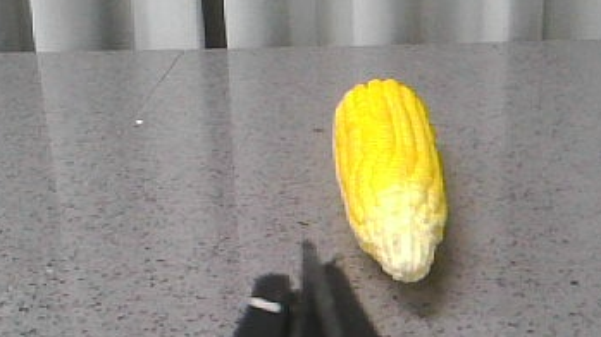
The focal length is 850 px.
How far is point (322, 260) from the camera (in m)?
0.37
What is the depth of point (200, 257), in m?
0.38
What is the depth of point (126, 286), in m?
0.36
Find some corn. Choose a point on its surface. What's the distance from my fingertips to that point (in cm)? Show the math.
Where the fingertips would meet: pixel (310, 336), depth ≈ 11.7 cm
Corn: pixel (390, 172), depth ≈ 35.7 cm
Ahead = object depth − fingertip depth = 35.7 − 11.7 = 24.0 cm
Right of the fingertips ≈ 4.0 cm
Down from the fingertips ≈ -0.3 cm
Total distance = √(ahead² + right² + down²) = √(24.0² + 4.0² + (-0.3)²) = 24.3 cm
